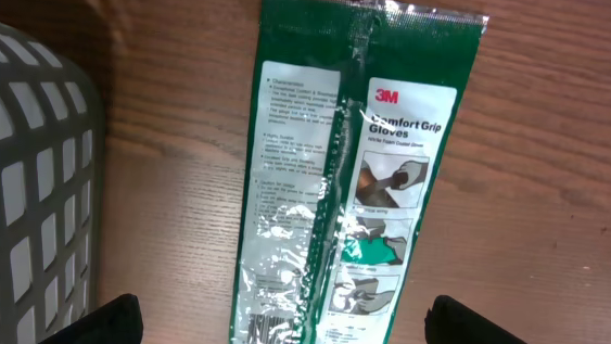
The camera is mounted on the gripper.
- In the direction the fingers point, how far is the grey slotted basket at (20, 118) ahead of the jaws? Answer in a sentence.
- To be level with the grey slotted basket at (20, 118), the gripper must still advance 63 mm.
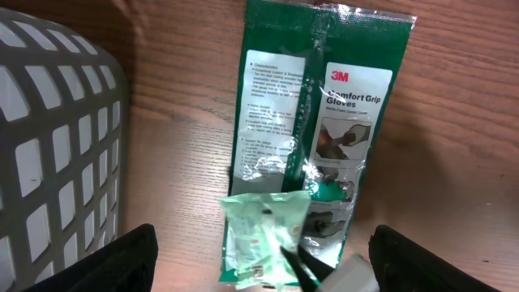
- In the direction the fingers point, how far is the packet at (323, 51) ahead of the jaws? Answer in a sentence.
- To be level with the packet at (323, 51), the gripper must still advance 168 mm.
